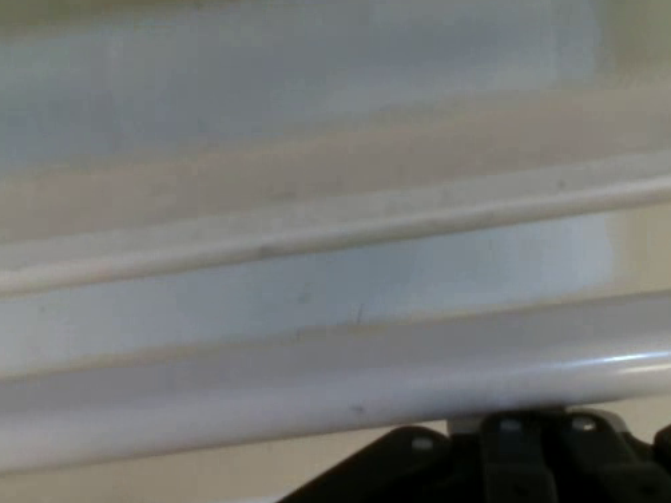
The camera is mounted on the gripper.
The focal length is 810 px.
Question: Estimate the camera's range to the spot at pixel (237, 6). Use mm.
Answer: 327

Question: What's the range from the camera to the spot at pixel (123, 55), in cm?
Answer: 33.4

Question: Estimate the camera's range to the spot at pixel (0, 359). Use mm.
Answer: 325

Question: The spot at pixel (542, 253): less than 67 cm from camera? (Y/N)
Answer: Y

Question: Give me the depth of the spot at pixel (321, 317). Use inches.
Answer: 12.3

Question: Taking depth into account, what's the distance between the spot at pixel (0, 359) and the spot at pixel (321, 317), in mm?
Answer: 127

